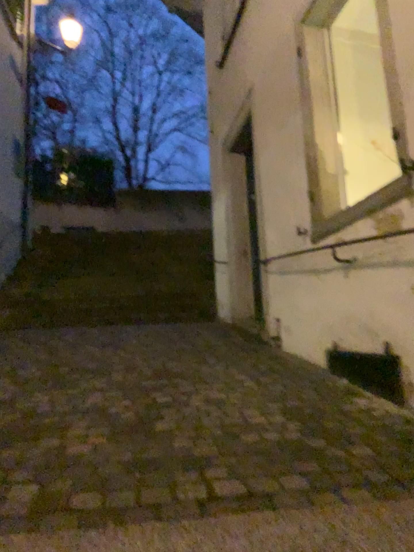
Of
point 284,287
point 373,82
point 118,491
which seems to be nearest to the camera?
point 118,491

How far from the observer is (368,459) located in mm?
1667

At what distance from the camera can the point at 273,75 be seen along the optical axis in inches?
162

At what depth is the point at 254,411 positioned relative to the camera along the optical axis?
226cm

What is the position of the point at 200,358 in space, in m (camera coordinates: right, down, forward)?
(-0.04, 0.71, 3.75)

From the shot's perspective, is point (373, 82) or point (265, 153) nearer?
point (373, 82)

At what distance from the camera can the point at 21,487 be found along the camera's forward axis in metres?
1.52

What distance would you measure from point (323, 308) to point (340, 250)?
464 mm

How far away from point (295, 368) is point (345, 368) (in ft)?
1.64

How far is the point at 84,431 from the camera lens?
207 cm

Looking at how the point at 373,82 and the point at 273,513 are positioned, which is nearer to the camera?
the point at 273,513

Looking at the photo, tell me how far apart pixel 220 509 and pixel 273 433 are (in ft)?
2.20

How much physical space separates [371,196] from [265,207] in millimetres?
1898

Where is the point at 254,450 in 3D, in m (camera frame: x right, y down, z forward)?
(0.19, 0.69, 1.78)

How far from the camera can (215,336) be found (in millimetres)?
4863

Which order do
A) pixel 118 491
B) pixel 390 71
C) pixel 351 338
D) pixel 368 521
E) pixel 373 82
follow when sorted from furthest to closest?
pixel 373 82
pixel 351 338
pixel 390 71
pixel 118 491
pixel 368 521

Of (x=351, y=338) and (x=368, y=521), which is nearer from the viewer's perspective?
(x=368, y=521)

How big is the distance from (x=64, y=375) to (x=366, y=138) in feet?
9.11

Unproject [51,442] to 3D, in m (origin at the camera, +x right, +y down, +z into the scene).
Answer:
(-0.65, 0.72, 1.95)

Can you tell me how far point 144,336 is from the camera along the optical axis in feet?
16.3

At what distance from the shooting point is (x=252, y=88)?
4.86m

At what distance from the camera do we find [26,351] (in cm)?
452

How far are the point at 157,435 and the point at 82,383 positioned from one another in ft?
3.74
